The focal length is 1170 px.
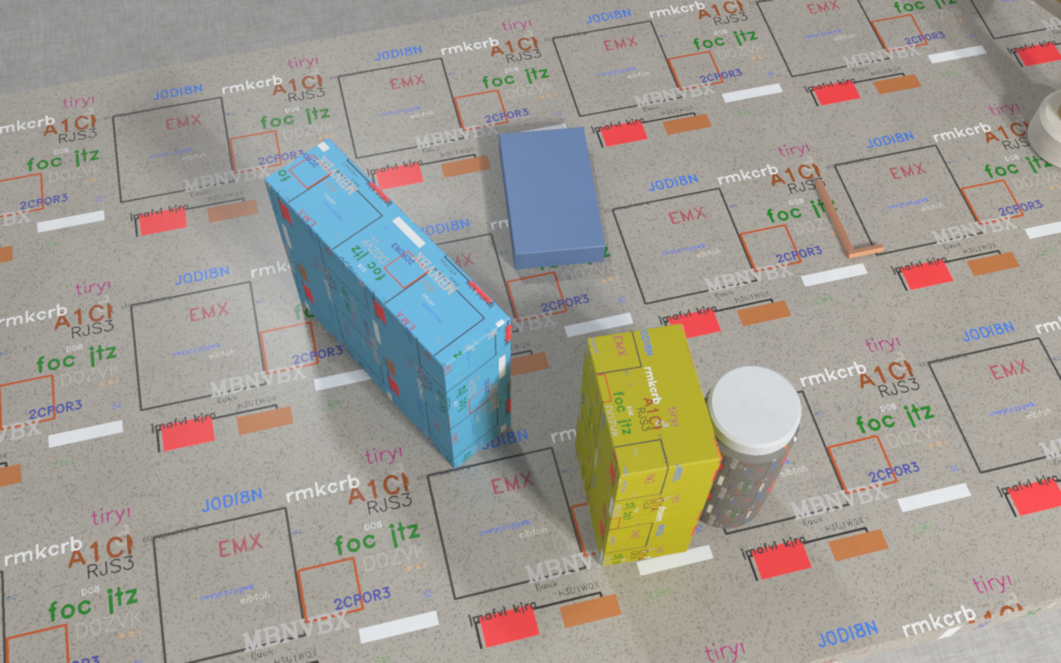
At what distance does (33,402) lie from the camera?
3.019 feet

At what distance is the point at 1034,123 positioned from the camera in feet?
3.445

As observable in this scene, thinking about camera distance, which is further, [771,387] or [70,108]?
[70,108]

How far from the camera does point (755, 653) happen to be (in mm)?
829

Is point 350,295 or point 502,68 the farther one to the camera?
point 502,68

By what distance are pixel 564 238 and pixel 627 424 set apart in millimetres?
282

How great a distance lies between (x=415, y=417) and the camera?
894mm

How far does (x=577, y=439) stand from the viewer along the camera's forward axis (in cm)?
88.5

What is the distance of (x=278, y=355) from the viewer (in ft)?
3.097

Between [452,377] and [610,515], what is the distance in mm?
139

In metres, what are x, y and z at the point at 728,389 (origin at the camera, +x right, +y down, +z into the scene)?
(0.129, 0.038, 0.769)

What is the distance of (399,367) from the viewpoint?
2.768ft

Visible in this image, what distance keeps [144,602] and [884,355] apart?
1.967 feet

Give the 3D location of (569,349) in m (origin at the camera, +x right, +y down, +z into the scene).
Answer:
(0.031, 0.014, 0.950)

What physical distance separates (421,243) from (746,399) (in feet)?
0.792

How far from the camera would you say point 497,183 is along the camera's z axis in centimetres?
103.2
